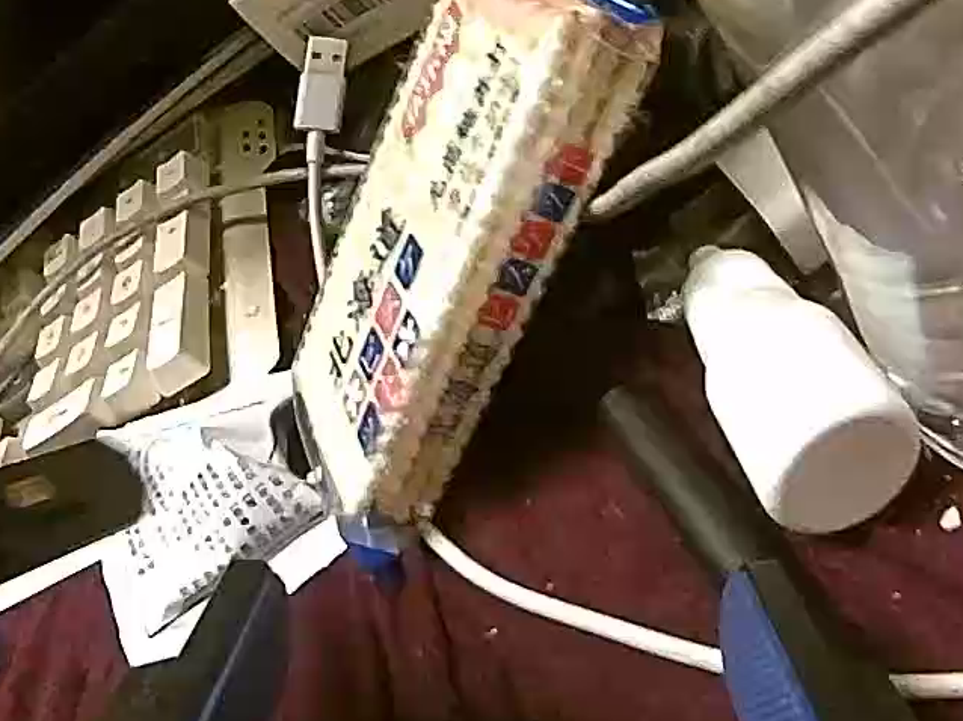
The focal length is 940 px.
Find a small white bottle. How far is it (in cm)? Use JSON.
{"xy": [812, 415], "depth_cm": 11.8}
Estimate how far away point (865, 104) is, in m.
0.086
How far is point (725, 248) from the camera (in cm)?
16.2
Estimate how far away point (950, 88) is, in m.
0.079
